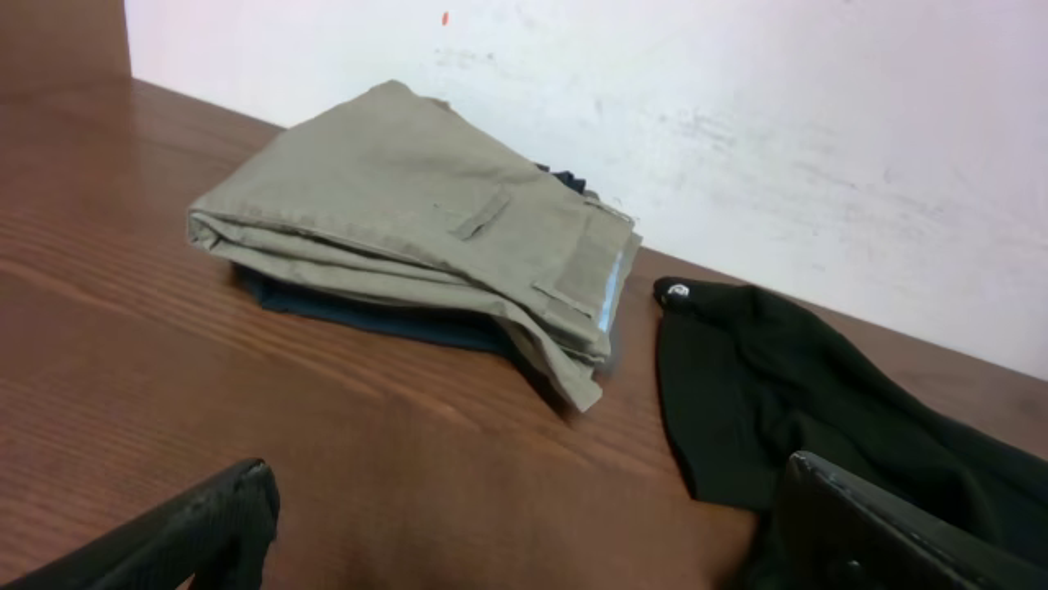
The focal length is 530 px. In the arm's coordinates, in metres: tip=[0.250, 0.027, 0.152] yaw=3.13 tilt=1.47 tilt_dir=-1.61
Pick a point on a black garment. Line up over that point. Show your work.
Black garment: at (773, 390)
Spot straight below the gripper: below the picture
Error right in the picture ≈ 0.246 m
Error up in the picture ≈ 0.250 m
Picture right, in the arm's axes = (cos(yaw), sin(yaw)) = (cos(3.13), sin(3.13)) = (-1.000, 0.012)
Picture up, in the arm's axes = (-sin(yaw), cos(yaw)) = (-0.012, -1.000)
Move = error right × picture right + error up × picture up = 0.246 × (-1.000, 0.012) + 0.250 × (-0.012, -1.000) = (-0.249, -0.247) m
Target = tip + move = (0.250, 0.027) + (-0.249, -0.247) = (0.001, -0.220) m
Distance to move = √((-0.249)² + (-0.247)²) = 0.351 m
Lined up to begin with (within 0.02 m)? 0.351 ≥ 0.02, so no
